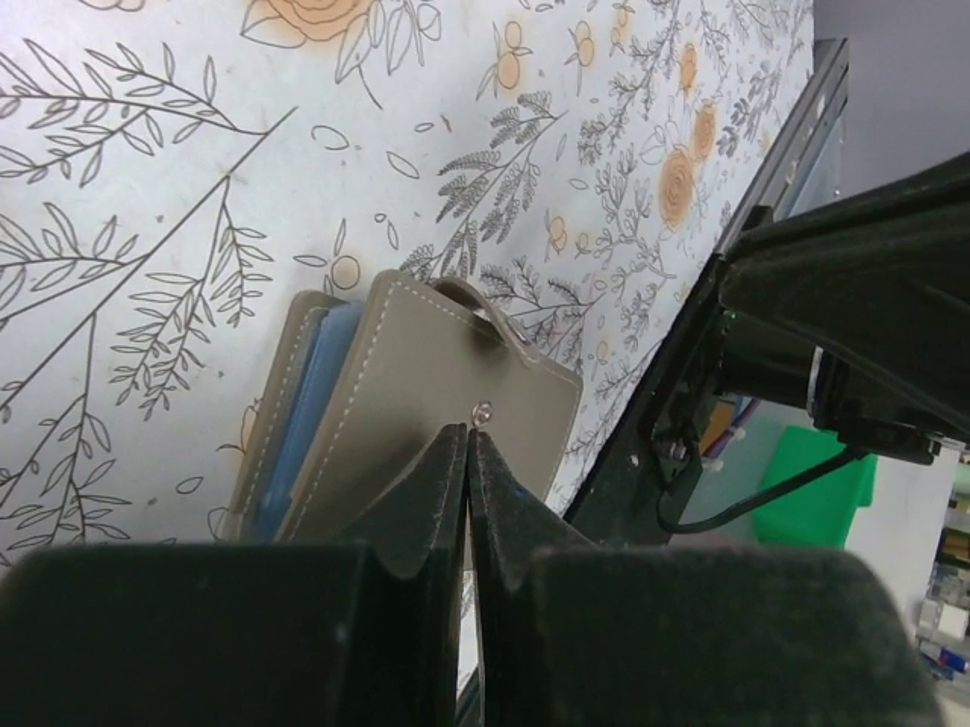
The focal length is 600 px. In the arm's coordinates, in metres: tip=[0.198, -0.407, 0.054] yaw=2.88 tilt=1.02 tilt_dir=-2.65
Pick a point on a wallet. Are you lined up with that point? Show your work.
Wallet: at (369, 379)
Going straight down, the gripper lands at: (366, 409)
Offset right in the image ≈ -0.019 m
Offset up in the image ≈ 0.017 m
Image right, in the arm's axes = (cos(yaw), sin(yaw)) = (cos(2.88), sin(2.88)) = (-0.966, 0.259)
Image up, in the arm's axes = (-sin(yaw), cos(yaw)) = (-0.259, -0.966)
Move = offset right · image right + offset up · image up = -0.019 · (-0.966, 0.259) + 0.017 · (-0.259, -0.966) = (0.014, -0.021) m
Target = tip + move = (0.198, -0.407) + (0.014, -0.021) = (0.212, -0.428) m
Distance to move = √(0.014² + (-0.021)²) = 0.025 m
Lined up (within 0.02 m)? 0.025 ≥ 0.02, so no
